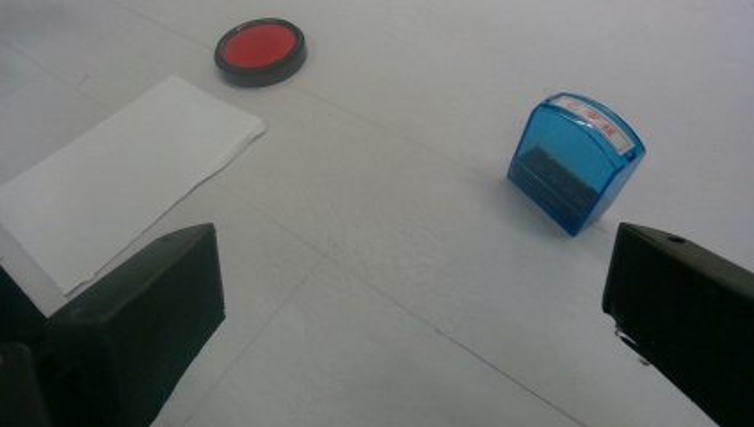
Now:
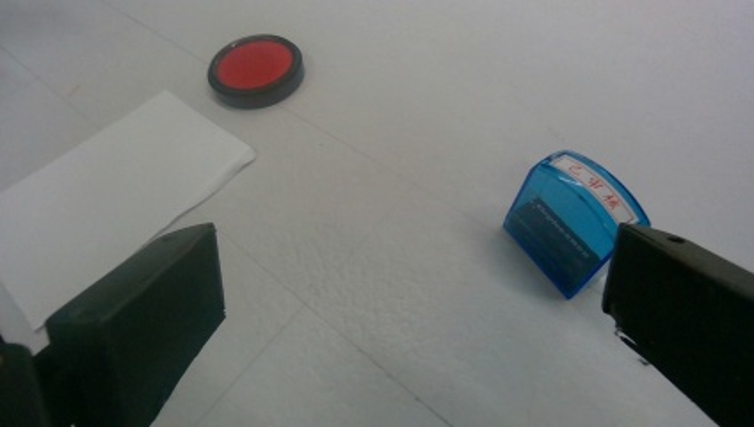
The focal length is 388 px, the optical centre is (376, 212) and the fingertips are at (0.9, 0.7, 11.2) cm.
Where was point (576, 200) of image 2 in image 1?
[577, 133]
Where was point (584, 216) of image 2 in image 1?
[584, 148]
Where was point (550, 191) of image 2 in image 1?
[552, 130]
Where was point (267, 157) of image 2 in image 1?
[277, 128]
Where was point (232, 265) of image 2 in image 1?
[251, 226]
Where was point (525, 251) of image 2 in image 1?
[530, 197]
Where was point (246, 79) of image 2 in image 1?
[251, 58]
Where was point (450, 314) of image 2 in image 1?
[464, 256]
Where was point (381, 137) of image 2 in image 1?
[385, 105]
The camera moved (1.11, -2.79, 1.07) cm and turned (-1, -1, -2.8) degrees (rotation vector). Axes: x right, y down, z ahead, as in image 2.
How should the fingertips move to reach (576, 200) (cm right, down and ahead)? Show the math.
In image 1: (577, 133)
Lens distortion: small
With the camera's turn undone = (577, 133) rotated by (1, 1, 2.8) degrees = (590, 135)
Parallax in y = 135 − 200 = -65 px
Pixels from centre = 135 − 212 = -77 px
Depth = (focal length × move down − pixels from centre × move ahead) / parallax = (388 × (-2.79) − (-77) × 1.07) / (-65) = (-1082.52 − (-82.39)) / (-65) = -1000.13 / (-65) = 15.4 cm
Right of the camera = (x − centre x) × depth / focal length = (576 − 376) × 15.4 / 388 = 7.9 cm
Down from the camera = (y − centre y) × depth / focal length = (200 − 212) × 15.4 / 388 = -0.5 cm
From the fingertips = (right, down, depth) − fingertips = (7.9, -0.5, 15.4) − (0.9, 0.7, 11.2) = (7.0, -1.2, 4.2) cm
Between the fingers? no
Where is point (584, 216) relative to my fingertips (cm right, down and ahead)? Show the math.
In image 1: (584, 148)
Lens distortion: small
With the camera's turn undone = (584, 148) rotated by (1, 1, 2.8) degrees = (596, 151)
Parallax in y = 151 − 216 = -65 px
Pixels from centre = 151 − 212 = -61 px
Depth = (focal length × move down − pixels from centre × move ahead) / parallax = (388 × (-2.79) − (-61) × 1.07) / (-65) = (-1082.52 − (-65.27)) / (-65) = -1017.25 / (-65) = 15.7 cm
Right of the camera = (x − centre x) × depth / focal length = (584 − 376) × 15.7 / 388 = 8.4 cm
Down from the camera = (y − centre y) × depth / focal length = (216 − 212) × 15.7 / 388 = 0.2 cm
From the fingertips = (right, down, depth) − fingertips = (8.4, 0.2, 15.7) − (0.9, 0.7, 11.2) = (7.5, -0.5, 4.5) cm
Between the fingers? no
